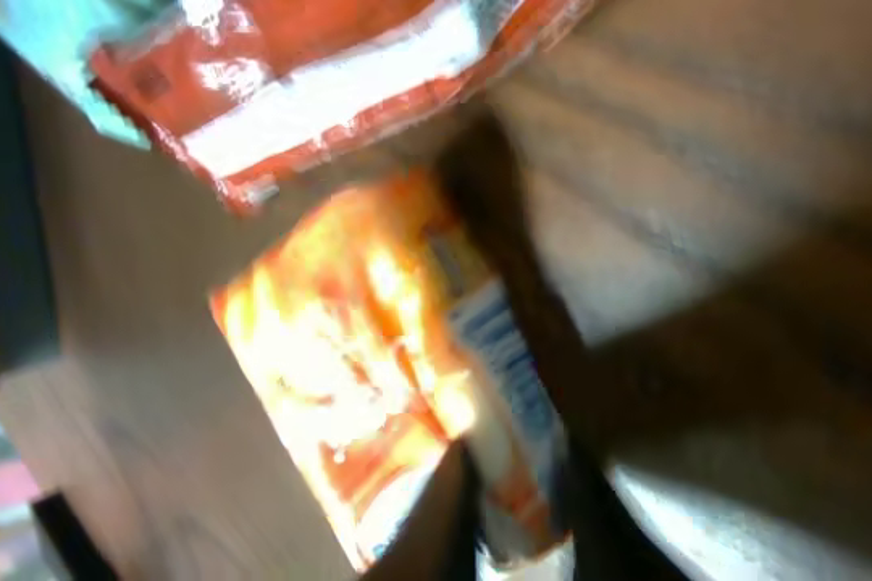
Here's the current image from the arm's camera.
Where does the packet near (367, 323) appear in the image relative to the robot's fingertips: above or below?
above
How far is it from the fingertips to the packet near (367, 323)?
0.038 m
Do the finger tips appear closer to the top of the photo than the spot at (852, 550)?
yes
